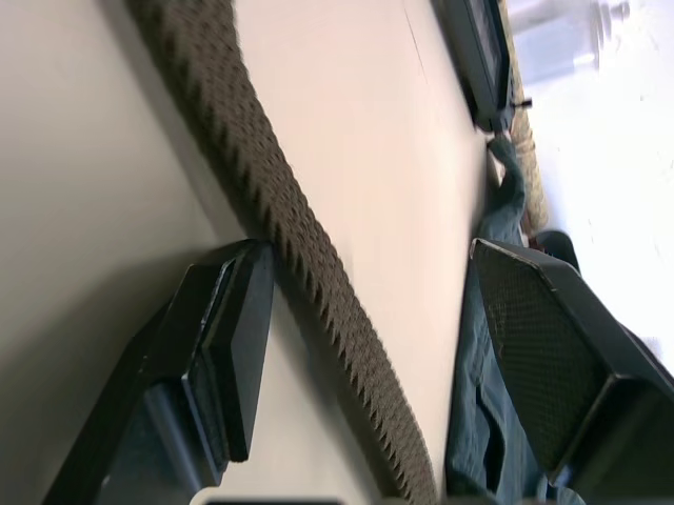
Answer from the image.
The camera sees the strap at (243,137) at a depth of 81 mm.
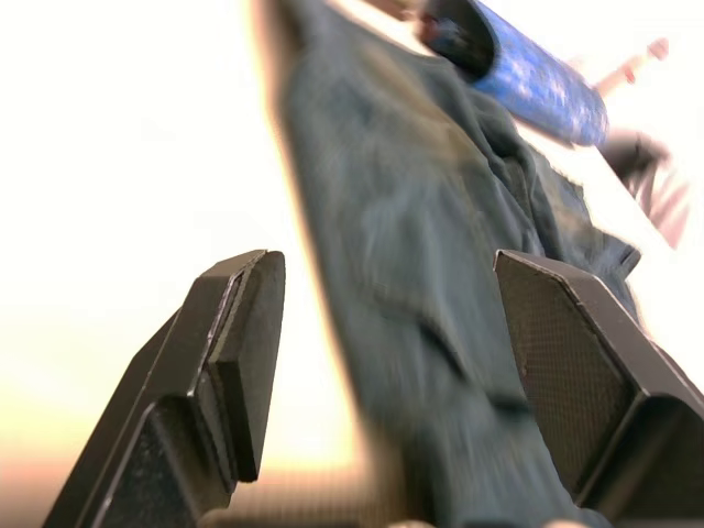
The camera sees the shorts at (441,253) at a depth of 278 mm.
